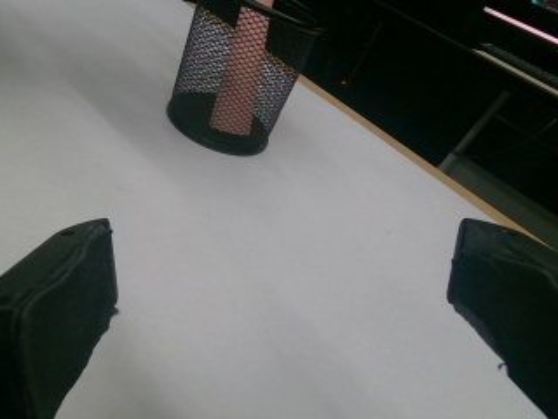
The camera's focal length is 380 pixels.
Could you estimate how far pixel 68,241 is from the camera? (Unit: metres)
0.073 metres.
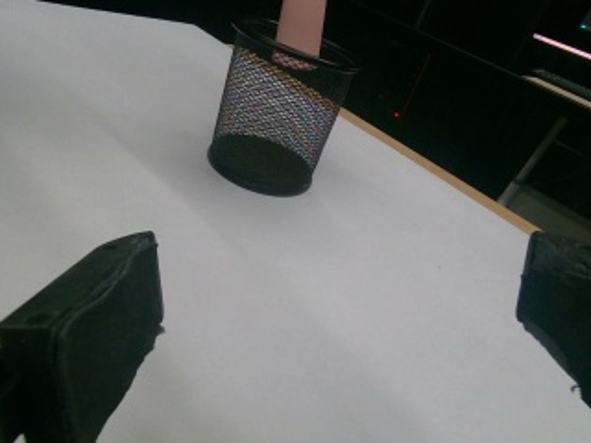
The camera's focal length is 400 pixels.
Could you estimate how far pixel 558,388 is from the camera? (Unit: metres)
0.218 metres.
